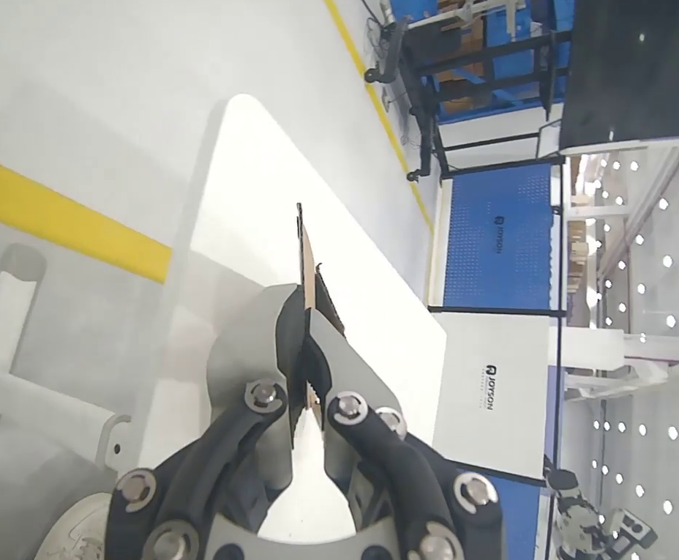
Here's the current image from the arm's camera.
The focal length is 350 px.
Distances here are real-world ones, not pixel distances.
Prompt: Distance between the spot at (x=497, y=406) and the spot at (x=46, y=2) please
Response: 356.4 centimeters

Prompt: The spot at (x=497, y=406) closer than the spot at (x=529, y=43)?
Response: No

Prompt: Of the two, the spot at (x=200, y=46) and the spot at (x=491, y=164), which is closest to the camera?
Response: The spot at (x=200, y=46)

